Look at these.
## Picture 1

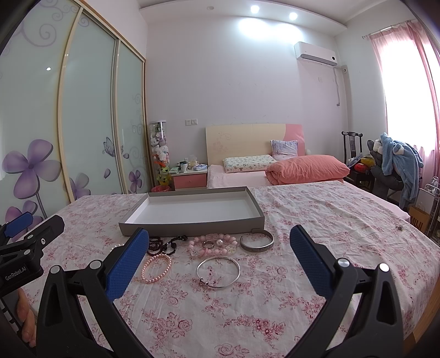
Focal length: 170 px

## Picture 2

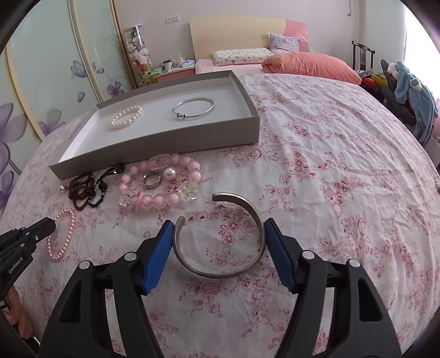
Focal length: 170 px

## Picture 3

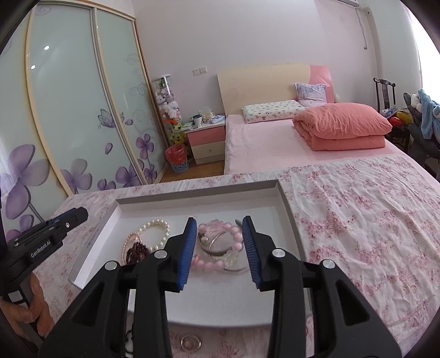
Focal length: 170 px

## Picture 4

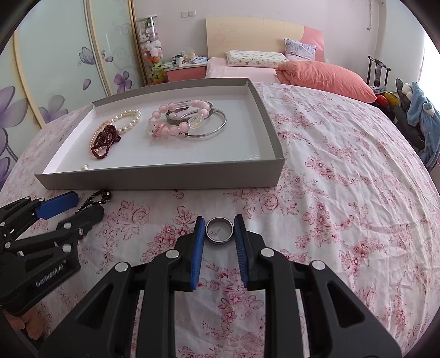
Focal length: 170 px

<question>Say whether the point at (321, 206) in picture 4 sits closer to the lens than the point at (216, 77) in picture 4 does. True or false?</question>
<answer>True</answer>
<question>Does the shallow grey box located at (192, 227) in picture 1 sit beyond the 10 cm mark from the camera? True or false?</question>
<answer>True</answer>
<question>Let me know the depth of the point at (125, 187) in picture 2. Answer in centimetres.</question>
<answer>15.3 cm</answer>
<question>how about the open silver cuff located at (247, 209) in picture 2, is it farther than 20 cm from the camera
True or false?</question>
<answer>False</answer>
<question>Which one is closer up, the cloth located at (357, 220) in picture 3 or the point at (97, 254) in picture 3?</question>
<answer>The cloth located at (357, 220) in picture 3</answer>
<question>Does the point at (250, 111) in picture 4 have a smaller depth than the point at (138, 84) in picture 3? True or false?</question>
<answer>True</answer>
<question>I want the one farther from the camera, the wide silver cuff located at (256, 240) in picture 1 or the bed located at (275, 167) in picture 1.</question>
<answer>The bed</answer>
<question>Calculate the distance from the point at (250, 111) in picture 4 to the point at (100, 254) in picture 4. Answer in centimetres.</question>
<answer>24.6 cm</answer>
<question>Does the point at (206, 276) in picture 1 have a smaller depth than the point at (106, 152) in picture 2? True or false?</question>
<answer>False</answer>
